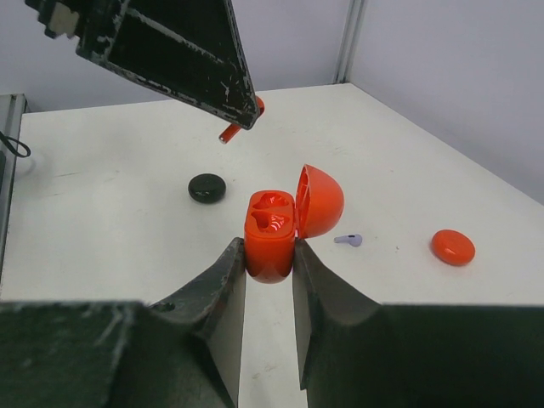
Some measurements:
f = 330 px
**Question:** So which is further, the surface at (241, 48) or the surface at (348, 294)?
**Answer:** The surface at (241, 48).

**Question:** The surface at (89, 14) or the surface at (206, 118), which one's closer?
**Answer:** The surface at (89, 14).

**Question:** Compared to the surface at (167, 31), how much farther from the lens is the surface at (477, 110)? Round it. Write numbers in words.
**Answer:** Eighteen inches.

**Question:** Please give distance of the surface at (348, 294) from the surface at (241, 48). Round it. Write numbers in words.
**Answer:** Five inches.

**Question:** how far apart the surface at (477, 110) and the surface at (89, 14)
Round it. Write numbers in words.
**Answer:** Twenty-five inches.

**Question:** What is the distance between the camera and the surface at (397, 161)? Round it. Write numbers in words.
**Answer:** Twenty-two inches.

